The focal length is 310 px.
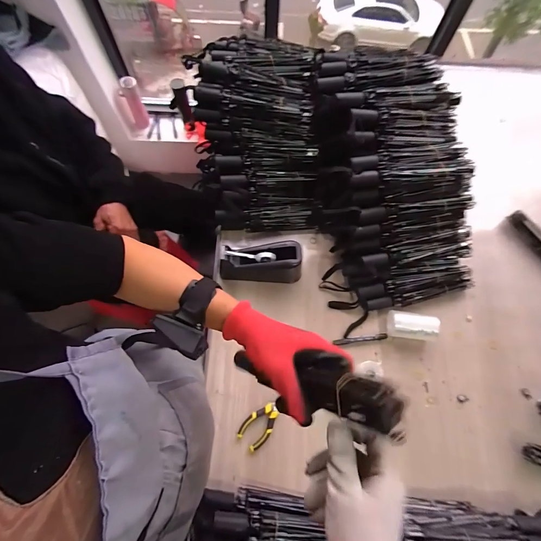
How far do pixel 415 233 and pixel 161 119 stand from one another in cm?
131.2

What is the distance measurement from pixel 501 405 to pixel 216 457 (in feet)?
2.090

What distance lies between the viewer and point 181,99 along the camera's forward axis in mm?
1324

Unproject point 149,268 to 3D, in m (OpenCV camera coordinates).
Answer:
(-0.145, -0.002, 0.369)

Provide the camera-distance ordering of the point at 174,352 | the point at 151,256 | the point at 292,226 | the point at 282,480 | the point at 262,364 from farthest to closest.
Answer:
1. the point at 292,226
2. the point at 282,480
3. the point at 174,352
4. the point at 151,256
5. the point at 262,364

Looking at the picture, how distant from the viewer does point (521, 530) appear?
552 millimetres

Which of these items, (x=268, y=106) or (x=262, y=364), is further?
(x=268, y=106)

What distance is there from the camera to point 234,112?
712 mm

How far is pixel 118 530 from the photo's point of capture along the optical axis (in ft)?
0.696

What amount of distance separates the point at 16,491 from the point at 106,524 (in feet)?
0.194

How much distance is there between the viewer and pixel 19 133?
60.9 cm

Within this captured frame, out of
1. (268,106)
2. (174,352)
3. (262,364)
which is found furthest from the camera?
(268,106)

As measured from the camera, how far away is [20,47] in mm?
972

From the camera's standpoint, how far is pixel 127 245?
1.258 ft

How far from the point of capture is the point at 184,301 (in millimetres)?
365

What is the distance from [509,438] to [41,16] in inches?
68.73

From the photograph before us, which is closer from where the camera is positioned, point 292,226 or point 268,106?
point 268,106

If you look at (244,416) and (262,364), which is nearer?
(262,364)

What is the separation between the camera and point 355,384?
0.828 feet

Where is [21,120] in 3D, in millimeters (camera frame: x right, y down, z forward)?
(-494, -298, 612)

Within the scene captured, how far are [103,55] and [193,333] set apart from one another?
1.349 meters

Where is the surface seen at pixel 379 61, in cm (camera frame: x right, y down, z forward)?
(25.4, -48.8, 71.9)

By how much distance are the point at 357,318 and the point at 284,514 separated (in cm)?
42.5
